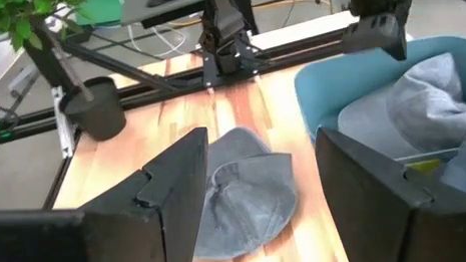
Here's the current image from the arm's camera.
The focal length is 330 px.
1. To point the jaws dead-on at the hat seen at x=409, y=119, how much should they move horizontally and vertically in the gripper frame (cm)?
Right by 22.8 centimeters, down by 14.8 centimeters.
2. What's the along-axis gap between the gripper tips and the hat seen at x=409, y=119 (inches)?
About 12.0 inches.
